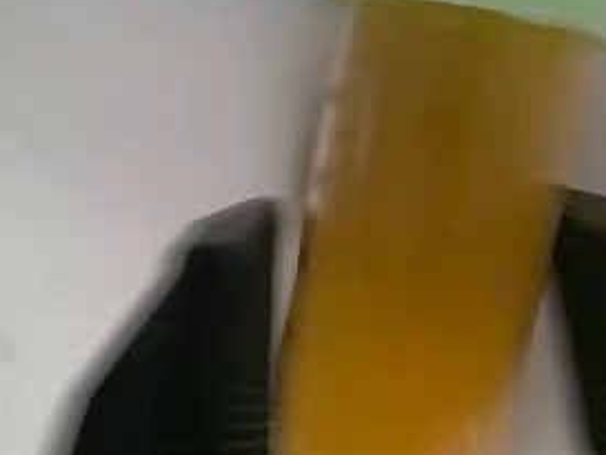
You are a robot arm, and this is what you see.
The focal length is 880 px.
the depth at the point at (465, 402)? 0.099 m.
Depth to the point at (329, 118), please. 0.100 m.
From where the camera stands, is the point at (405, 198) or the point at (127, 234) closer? The point at (405, 198).
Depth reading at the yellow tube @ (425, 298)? 0.095 m.
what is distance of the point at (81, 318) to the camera 0.136 m.
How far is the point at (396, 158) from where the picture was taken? 0.093 m.
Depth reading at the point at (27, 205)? 0.136 m.
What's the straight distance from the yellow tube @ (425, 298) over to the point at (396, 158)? 0.016 m.
